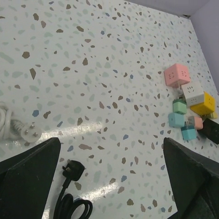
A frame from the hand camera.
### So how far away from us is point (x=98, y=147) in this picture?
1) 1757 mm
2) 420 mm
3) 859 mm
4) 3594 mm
2)

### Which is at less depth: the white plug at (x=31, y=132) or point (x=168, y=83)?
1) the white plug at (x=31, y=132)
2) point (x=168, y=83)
1)

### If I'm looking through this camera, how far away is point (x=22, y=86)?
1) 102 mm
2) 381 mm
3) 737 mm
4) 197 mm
2)

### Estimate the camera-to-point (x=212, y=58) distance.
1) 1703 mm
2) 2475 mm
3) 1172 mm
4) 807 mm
4)

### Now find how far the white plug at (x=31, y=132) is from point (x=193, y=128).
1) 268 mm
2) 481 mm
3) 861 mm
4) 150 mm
2)

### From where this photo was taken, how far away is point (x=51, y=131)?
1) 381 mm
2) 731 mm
1)

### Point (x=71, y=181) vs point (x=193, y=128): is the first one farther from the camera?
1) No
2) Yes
1)

